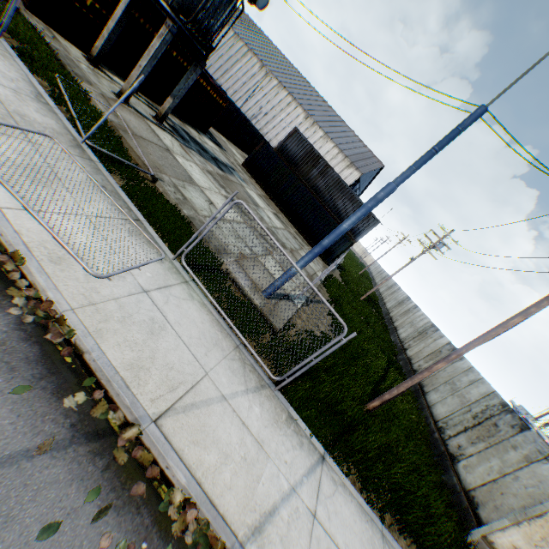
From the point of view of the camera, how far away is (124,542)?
2.76 metres

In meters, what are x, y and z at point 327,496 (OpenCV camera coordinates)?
(0.98, 4.13, 5.11)

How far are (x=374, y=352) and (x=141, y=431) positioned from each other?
1397 centimetres

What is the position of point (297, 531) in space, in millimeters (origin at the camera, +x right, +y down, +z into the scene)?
(342, 3861, 4125)

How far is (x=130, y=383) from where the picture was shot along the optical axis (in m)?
3.68

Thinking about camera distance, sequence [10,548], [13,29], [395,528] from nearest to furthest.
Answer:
[10,548] < [395,528] < [13,29]

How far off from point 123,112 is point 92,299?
9.75 meters

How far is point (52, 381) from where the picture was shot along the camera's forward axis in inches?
126

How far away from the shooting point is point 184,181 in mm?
10594

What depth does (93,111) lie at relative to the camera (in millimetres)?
8539

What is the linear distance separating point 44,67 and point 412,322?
2718 cm

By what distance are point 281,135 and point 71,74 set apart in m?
46.2

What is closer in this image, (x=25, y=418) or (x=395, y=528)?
(x=25, y=418)

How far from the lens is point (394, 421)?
10062 millimetres

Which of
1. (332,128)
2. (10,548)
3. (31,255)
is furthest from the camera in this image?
(332,128)

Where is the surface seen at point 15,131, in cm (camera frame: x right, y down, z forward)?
(-491, -271, 521)

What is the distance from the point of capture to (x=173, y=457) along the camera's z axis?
3.47 m

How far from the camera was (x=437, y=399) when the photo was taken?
547 inches

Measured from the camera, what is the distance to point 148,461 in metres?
3.39

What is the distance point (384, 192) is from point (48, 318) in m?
7.84

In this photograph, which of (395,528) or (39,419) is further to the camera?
(395,528)

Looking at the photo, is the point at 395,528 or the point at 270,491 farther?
the point at 395,528

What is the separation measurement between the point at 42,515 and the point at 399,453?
8467 mm
